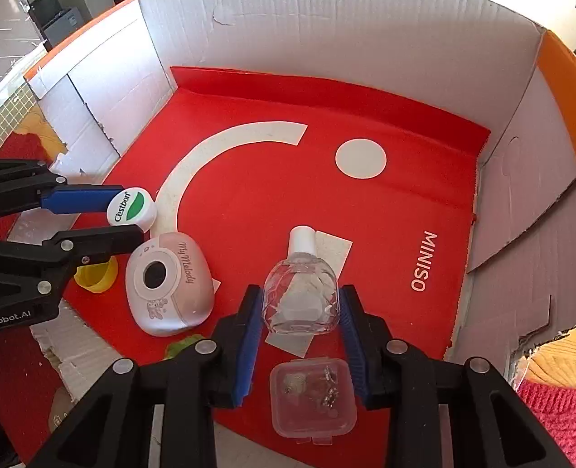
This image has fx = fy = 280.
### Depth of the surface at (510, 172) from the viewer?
10.7 cm

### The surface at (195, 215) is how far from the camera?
16.2 cm

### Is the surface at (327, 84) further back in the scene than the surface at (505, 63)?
yes

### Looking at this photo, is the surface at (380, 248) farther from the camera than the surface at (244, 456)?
yes

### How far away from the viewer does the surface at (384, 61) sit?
13.4 cm

